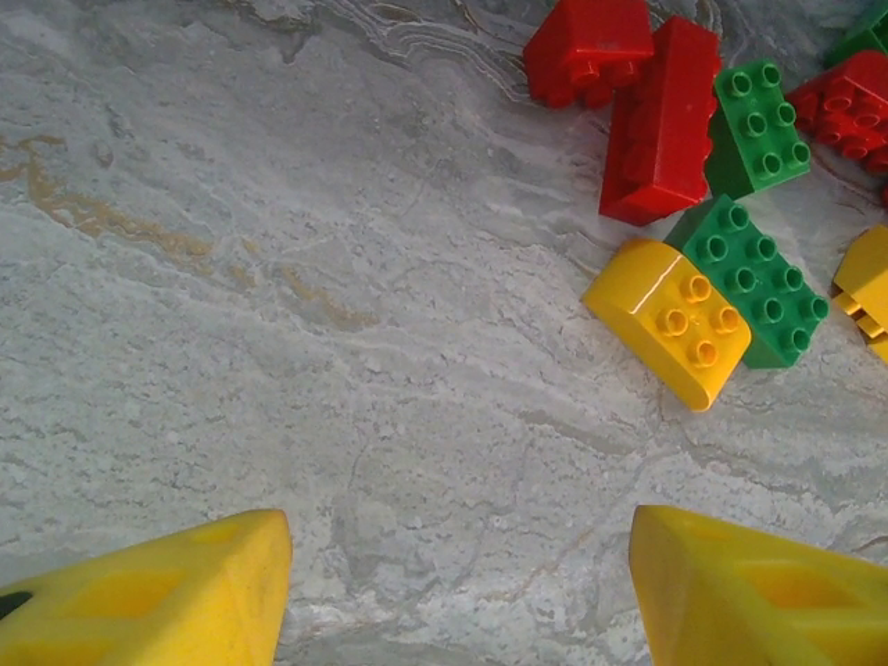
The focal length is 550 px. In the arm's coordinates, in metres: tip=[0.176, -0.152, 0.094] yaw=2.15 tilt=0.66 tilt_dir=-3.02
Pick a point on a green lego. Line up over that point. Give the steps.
Green lego: at (756, 276)
Where the gripper would land: (373, 480)
Gap right in the image ≈ 0.137 m
Gap up in the image ≈ 0.069 m
Image right, in the arm's axes = (cos(yaw), sin(yaw)) = (cos(2.15), sin(2.15)) = (-0.547, 0.837)
Image up, in the arm's axes = (-sin(yaw), cos(yaw)) = (-0.837, -0.547)
Move = gap right × image right + gap up × image up = 0.137 × (-0.547, 0.837) + 0.069 × (-0.837, -0.547) = (-0.133, 0.077) m
Goal = tip + move = (0.176, -0.152) + (-0.133, 0.077) = (0.043, -0.075) m
Length of the move = √((-0.133)² + 0.077²) = 0.154 m
Lined up before moving (within 0.02 m)? 0.154 ≥ 0.02, so no
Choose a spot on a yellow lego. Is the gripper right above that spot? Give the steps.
Yellow lego: at (668, 319)
Where the gripper would land: (373, 480)
Gap right in the image ≈ 0.094 m
Gap up in the image ≈ 0.051 m
Image right, in the arm's axes = (cos(yaw), sin(yaw)) = (cos(2.15), sin(2.15)) = (-0.547, 0.837)
Image up, in the arm's axes = (-sin(yaw), cos(yaw)) = (-0.837, -0.547)
Move = gap right × image right + gap up × image up = 0.094 × (-0.547, 0.837) + 0.051 × (-0.837, -0.547) = (-0.094, 0.051) m
Goal = tip + move = (0.176, -0.152) + (-0.094, 0.051) = (0.082, -0.101) m
Length of the move = √((-0.094)² + 0.051²) = 0.107 m
Lined up (within 0.02 m)? 0.107 ≥ 0.02, so no
